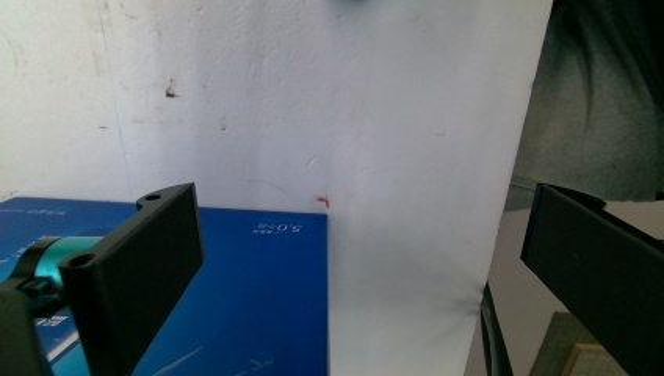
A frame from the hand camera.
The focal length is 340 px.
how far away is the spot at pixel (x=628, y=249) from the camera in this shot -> Close to 0.067 m.
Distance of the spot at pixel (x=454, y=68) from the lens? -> About 0.236 m.
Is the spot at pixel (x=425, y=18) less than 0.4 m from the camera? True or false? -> True.
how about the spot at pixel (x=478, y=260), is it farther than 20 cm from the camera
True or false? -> True.
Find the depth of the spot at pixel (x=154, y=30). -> I'd say 0.224 m.
